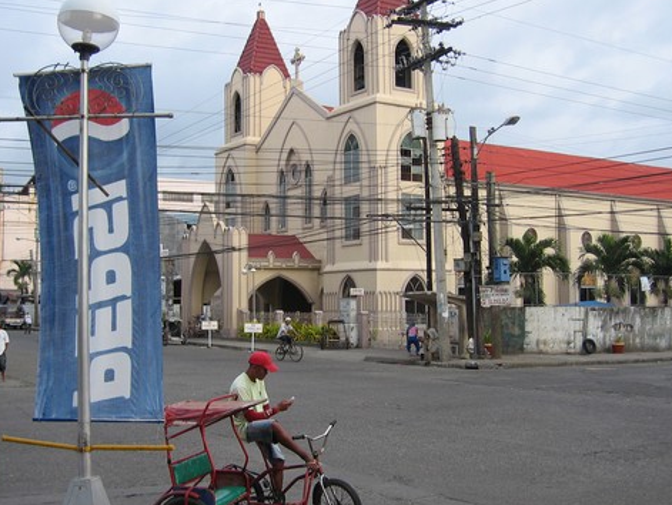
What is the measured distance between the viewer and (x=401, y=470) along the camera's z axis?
31.9 feet

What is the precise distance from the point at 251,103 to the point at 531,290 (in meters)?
21.8

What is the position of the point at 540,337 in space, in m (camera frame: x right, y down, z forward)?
(8.04, 3.35, 32.55)

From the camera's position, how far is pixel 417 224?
43.4 metres

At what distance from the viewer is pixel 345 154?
44429 mm

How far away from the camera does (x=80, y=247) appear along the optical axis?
5.95 meters

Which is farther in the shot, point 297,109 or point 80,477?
point 297,109

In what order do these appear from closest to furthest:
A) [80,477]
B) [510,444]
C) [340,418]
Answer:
[80,477] → [510,444] → [340,418]

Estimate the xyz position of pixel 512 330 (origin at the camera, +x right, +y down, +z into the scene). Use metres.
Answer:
(6.90, 3.04, 32.14)

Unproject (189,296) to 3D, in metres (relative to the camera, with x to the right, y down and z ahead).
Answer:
(-9.34, 2.76, 51.42)

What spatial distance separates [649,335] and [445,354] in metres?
11.8

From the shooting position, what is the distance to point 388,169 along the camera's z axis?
138 ft

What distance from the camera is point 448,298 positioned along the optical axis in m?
31.4

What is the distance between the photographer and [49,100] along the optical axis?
6.53 meters

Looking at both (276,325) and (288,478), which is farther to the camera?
(276,325)

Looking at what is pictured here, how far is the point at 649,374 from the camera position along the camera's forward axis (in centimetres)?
2404

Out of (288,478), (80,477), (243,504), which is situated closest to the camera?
(80,477)

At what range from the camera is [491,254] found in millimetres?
30192

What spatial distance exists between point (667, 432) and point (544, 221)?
39.6m

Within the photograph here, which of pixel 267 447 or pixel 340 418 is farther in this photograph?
pixel 340 418

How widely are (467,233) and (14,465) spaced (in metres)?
22.0

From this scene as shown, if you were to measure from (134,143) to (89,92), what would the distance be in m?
0.56

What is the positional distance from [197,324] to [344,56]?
18.5 meters
